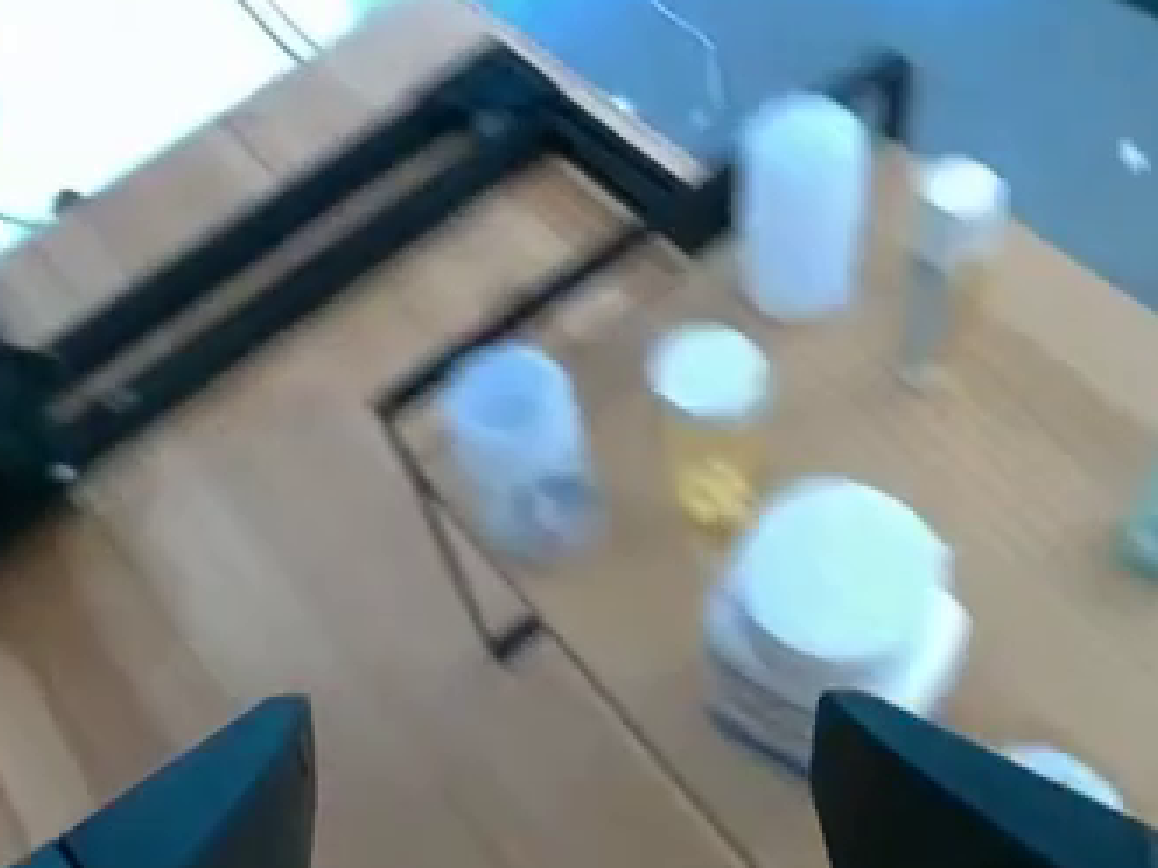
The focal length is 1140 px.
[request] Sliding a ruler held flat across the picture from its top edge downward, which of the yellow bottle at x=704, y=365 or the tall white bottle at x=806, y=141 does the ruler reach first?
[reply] the tall white bottle
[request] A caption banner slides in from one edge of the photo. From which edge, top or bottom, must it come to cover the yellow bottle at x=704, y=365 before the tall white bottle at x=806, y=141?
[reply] bottom
